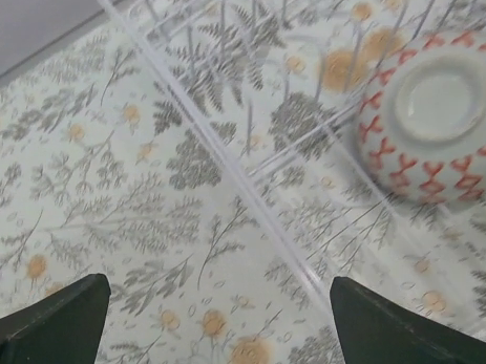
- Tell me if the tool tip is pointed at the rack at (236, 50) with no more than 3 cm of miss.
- Nope.
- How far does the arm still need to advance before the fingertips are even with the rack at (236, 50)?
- ~289 mm.
